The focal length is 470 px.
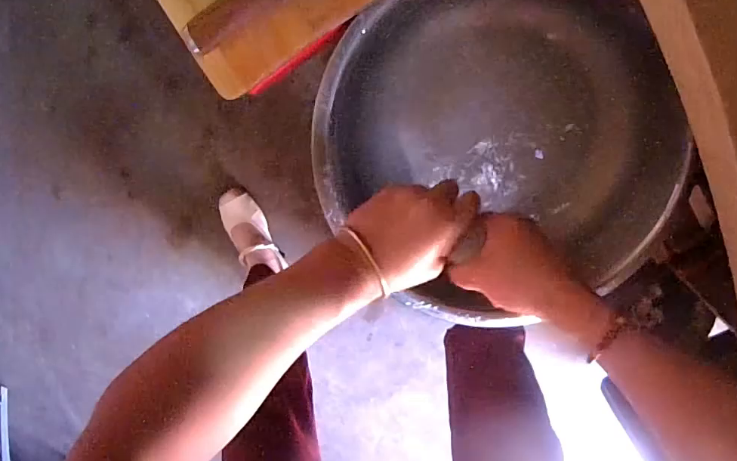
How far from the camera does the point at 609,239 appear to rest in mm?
452

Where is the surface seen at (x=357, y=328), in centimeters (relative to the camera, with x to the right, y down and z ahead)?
(-3.1, 22.6, 107.4)

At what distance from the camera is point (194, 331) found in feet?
0.842

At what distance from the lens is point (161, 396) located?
0.231 meters

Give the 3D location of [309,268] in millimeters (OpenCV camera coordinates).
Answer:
(-39, 24, 304)

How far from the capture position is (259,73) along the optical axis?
0.331m

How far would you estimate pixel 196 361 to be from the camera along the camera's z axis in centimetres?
25.2

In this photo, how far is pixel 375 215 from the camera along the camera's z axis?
34.5 centimetres

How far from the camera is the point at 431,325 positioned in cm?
105.5

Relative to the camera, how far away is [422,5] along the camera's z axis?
0.414 metres

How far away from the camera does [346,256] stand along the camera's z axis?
0.322 metres

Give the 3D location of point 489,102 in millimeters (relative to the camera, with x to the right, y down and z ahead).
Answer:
(115, -127, 437)
